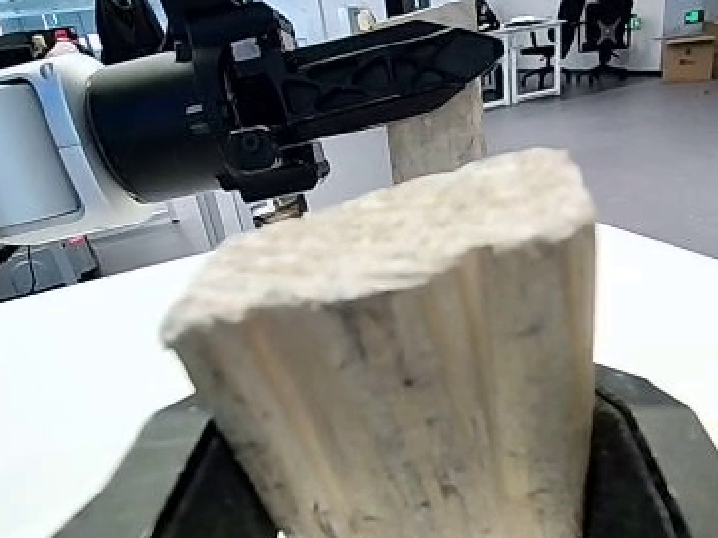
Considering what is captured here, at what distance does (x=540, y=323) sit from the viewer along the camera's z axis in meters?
0.065

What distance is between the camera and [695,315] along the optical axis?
17.81 inches

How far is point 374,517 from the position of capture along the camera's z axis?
2.96 inches

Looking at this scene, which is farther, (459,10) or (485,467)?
(459,10)

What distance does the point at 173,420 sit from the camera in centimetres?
7.5

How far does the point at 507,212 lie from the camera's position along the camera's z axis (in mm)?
66

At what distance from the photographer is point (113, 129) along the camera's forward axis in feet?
0.737

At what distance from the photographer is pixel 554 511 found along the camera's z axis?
76mm

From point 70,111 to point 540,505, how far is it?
0.204 metres

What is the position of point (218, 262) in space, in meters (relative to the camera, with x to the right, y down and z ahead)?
(-0.017, -0.001, 0.075)

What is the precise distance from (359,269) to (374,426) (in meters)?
0.019

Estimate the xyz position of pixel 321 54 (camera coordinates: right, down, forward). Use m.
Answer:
(-0.012, -0.071, 0.216)

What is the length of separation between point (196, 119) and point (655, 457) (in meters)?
0.196

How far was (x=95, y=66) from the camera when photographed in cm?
23.3

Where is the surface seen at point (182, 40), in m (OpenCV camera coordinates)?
(-0.059, -0.076, 0.222)

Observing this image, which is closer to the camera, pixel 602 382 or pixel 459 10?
pixel 602 382

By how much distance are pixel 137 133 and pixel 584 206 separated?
193mm

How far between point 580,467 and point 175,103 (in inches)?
7.56

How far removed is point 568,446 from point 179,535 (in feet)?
0.153

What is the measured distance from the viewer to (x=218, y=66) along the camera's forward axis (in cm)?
21.6

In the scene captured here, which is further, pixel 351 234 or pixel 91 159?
pixel 91 159
